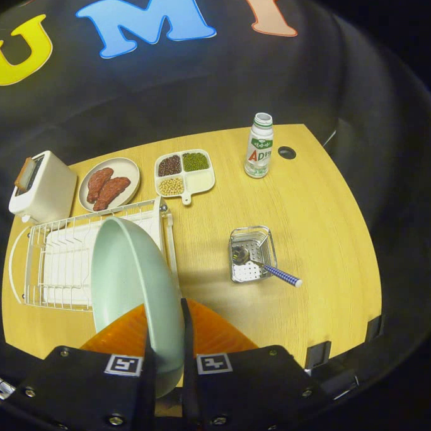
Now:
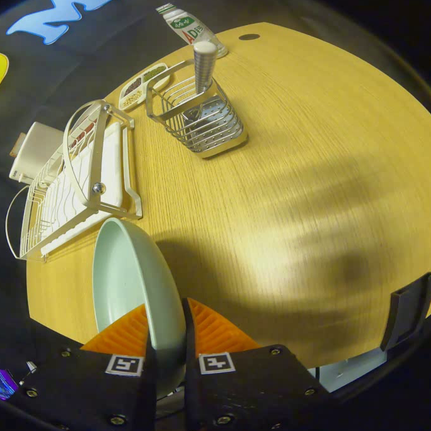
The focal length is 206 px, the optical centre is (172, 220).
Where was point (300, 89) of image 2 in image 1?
[304, 242]
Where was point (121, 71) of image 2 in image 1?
[151, 129]
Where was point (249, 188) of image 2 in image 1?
[257, 305]
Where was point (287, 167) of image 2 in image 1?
[279, 297]
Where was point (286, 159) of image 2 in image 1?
[279, 292]
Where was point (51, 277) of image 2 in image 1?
[57, 325]
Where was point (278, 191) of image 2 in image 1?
[271, 309]
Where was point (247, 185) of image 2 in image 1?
[257, 304]
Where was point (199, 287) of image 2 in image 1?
hidden
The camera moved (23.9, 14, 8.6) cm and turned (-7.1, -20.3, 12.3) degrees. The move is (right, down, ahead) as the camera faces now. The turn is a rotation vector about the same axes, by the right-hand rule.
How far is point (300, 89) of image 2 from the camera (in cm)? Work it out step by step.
Match in image 1: (304, 242)
Lens distortion: too large to triangulate
Depth by eye: about 17.9 cm
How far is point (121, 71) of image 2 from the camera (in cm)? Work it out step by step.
Match in image 1: (151, 129)
Lens distortion: too large to triangulate
Depth by eye: about 53.2 cm
